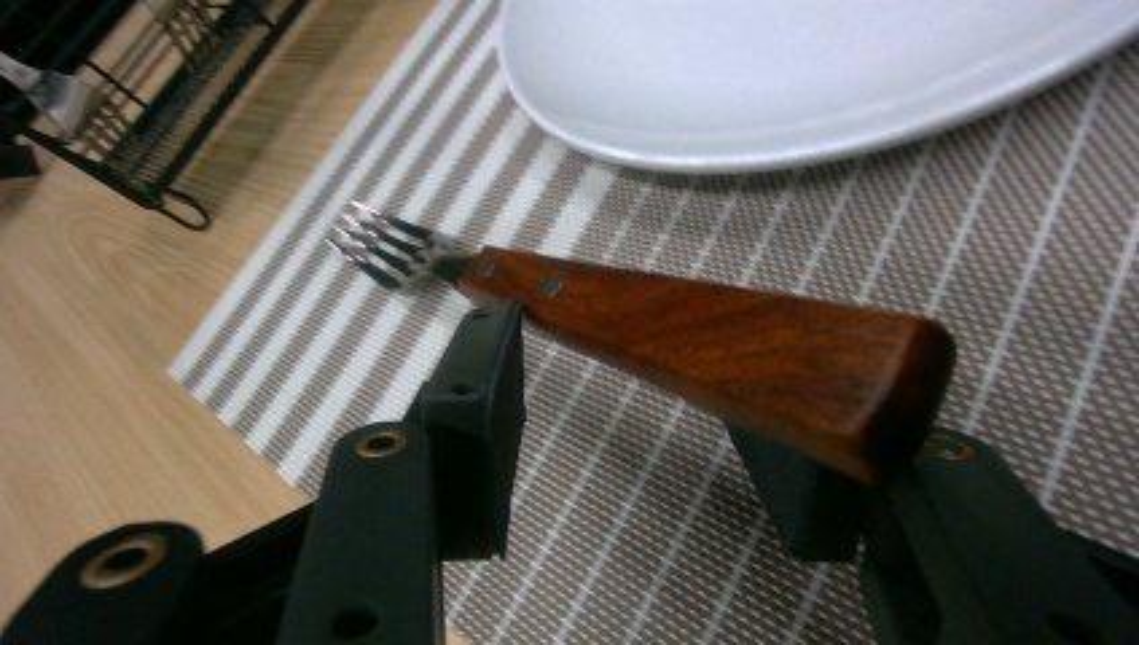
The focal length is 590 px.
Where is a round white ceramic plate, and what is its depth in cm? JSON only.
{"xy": [686, 87], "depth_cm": 17.1}
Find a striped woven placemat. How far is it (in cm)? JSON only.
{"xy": [971, 229], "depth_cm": 12.0}
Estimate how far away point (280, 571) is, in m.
0.066
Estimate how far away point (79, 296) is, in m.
0.311
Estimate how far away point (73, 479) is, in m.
0.229
